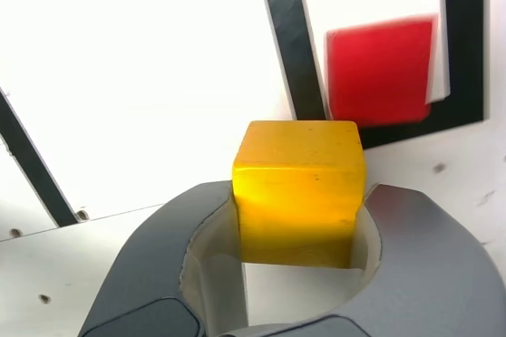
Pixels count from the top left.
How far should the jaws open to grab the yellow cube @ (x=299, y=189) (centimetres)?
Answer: 3.9 centimetres
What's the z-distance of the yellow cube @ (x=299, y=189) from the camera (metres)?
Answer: 0.105 metres
